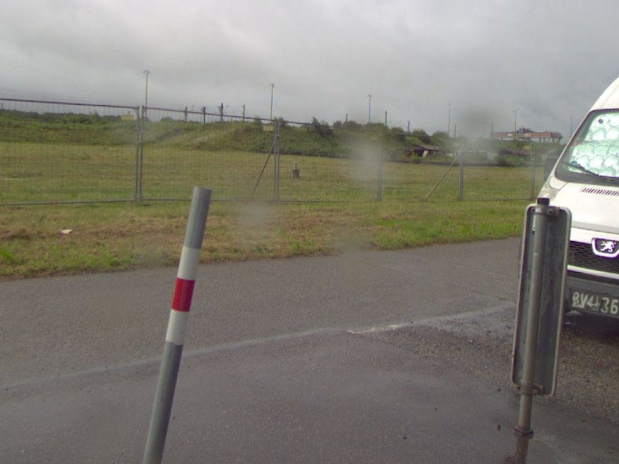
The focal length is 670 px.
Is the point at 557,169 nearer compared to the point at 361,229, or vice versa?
the point at 557,169

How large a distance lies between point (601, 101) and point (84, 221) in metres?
6.90

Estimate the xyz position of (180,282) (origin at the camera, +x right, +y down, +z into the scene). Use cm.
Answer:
(-132, 49, 675)

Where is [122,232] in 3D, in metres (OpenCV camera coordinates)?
(-2.59, 0.01, 9.16)

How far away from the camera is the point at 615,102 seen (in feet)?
22.4

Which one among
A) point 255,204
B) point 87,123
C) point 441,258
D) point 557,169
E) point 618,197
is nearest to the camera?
point 618,197

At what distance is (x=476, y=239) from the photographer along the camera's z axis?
11.4 metres

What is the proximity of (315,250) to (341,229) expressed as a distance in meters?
2.15

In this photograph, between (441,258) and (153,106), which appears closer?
(441,258)

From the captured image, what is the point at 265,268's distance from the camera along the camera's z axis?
7.77 meters

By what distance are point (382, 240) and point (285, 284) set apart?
349 centimetres

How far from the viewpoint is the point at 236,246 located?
8703mm

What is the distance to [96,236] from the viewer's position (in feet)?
28.7

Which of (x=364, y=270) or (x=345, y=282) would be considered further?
(x=364, y=270)

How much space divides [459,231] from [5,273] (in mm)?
7520

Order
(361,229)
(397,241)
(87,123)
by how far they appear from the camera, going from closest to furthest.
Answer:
(397,241) < (361,229) < (87,123)

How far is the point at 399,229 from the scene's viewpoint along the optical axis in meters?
11.4

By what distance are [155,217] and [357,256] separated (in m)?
3.89

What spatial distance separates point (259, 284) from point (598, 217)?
10.8 feet

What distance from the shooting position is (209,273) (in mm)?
7212

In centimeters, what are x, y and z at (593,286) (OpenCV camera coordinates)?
(234, 43, 573)

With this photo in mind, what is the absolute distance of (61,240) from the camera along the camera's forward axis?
324 inches

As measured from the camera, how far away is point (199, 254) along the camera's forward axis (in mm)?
8051
